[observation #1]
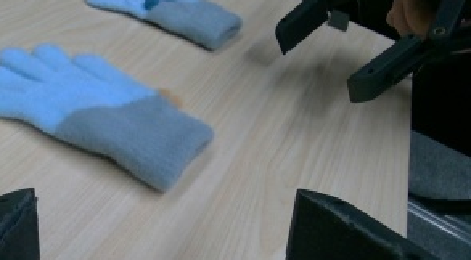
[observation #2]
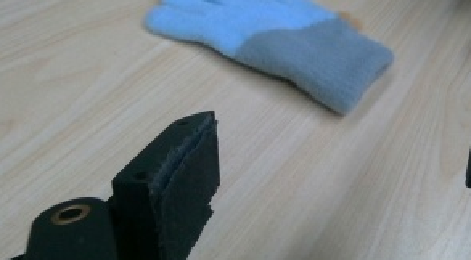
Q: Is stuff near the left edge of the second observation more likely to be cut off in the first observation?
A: yes
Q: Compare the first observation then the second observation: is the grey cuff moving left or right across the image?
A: right
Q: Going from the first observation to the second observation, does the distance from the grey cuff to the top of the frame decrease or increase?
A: decrease
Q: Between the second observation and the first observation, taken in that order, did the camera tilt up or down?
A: up
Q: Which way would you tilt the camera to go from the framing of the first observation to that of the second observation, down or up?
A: down
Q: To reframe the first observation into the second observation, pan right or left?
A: left
